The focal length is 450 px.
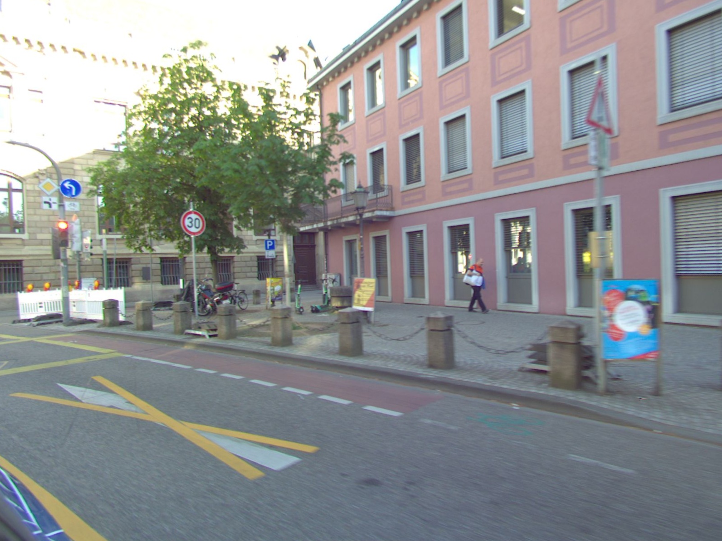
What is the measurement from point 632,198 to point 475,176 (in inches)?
202

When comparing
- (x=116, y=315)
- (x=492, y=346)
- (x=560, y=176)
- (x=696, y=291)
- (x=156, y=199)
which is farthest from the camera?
(x=156, y=199)

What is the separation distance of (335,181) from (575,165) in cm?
634

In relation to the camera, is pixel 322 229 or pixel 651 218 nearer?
pixel 651 218

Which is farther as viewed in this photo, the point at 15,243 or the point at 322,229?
the point at 15,243

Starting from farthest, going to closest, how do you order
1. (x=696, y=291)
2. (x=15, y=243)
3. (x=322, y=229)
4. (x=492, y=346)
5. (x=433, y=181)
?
(x=15, y=243), (x=322, y=229), (x=433, y=181), (x=696, y=291), (x=492, y=346)

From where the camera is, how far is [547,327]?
418 inches

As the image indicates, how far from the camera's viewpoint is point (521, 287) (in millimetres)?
13561

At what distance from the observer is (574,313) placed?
38.8 feet

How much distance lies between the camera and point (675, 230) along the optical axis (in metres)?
9.78

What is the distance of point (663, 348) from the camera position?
4707mm

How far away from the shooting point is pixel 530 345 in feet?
28.5

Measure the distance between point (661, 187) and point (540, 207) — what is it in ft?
10.5

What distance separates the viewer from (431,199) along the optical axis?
1646cm

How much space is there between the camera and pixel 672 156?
9.70 meters

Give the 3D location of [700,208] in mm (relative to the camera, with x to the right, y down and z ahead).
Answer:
(7281, -1301, 9459)

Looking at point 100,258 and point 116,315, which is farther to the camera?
point 100,258

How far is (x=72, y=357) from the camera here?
30.1 ft

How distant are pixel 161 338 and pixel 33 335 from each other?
5528 mm

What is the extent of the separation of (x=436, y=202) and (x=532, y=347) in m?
8.62

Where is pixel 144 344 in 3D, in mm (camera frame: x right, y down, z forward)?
(-4940, 1649, 10551)

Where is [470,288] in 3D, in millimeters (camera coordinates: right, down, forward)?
(3338, 529, 13655)

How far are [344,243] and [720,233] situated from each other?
49.6ft
